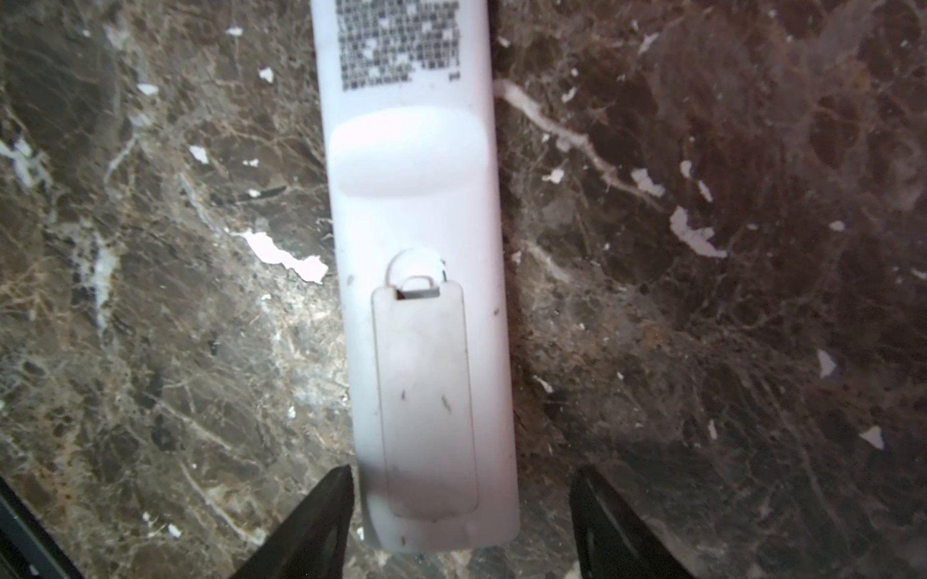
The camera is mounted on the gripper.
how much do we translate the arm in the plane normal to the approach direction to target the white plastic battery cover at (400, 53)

The move is 14 millimetres to the left and 103 millimetres up.

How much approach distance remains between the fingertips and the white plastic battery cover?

Roughly 41 millimetres.

